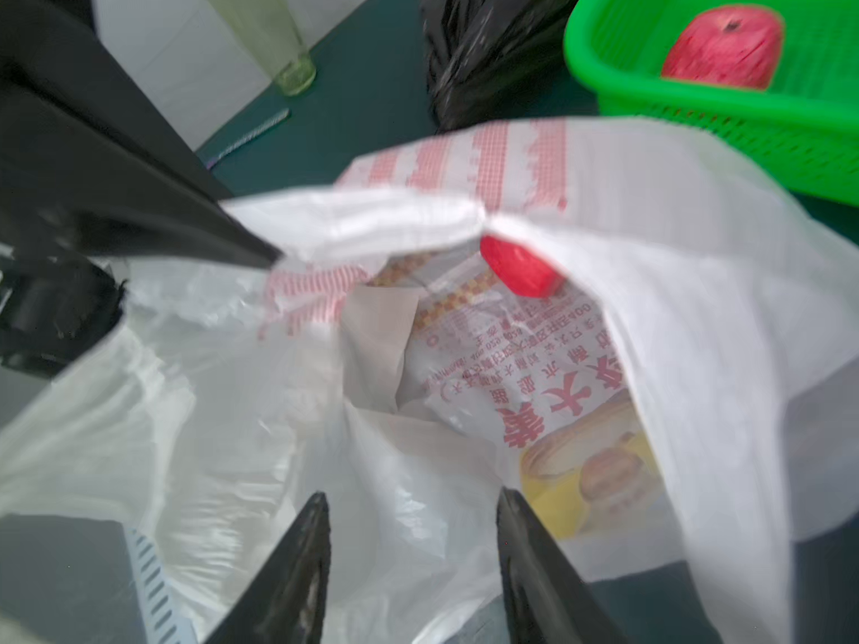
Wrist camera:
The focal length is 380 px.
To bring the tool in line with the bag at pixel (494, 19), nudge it right.
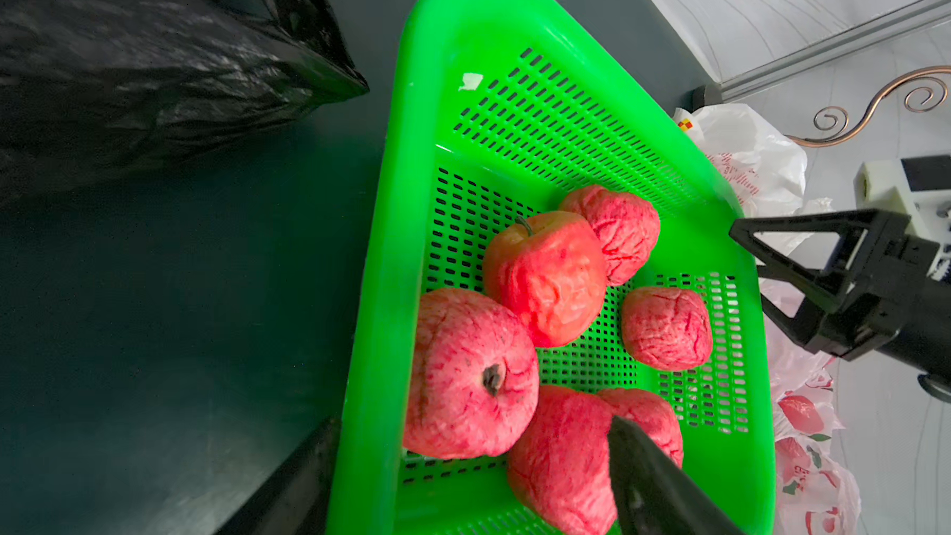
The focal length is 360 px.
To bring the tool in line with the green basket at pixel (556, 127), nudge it right.
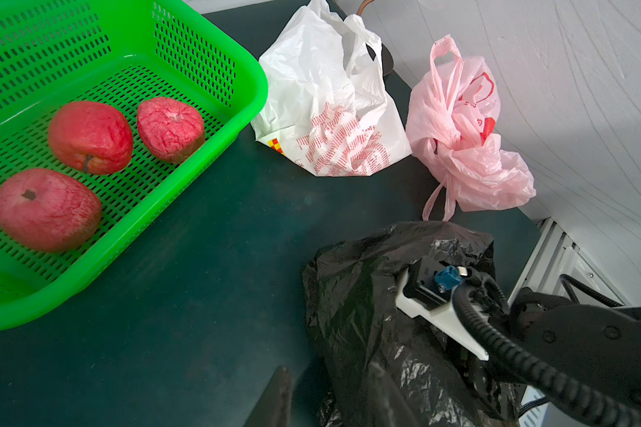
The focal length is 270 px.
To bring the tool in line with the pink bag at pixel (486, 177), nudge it right.
